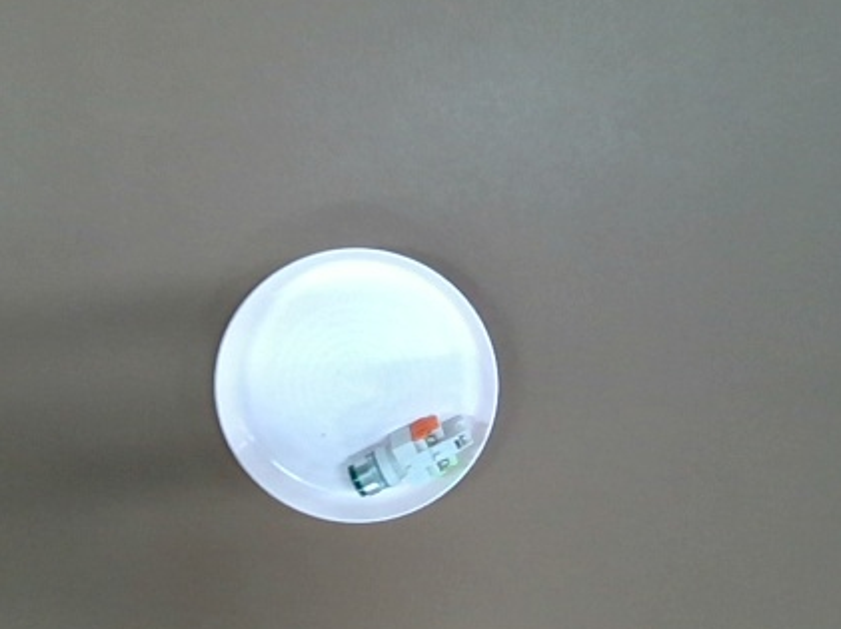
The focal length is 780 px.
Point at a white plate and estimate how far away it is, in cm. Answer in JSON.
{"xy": [354, 342], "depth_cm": 51.1}
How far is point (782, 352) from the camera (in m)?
0.510
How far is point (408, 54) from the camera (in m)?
0.469
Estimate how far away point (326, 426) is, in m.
0.529
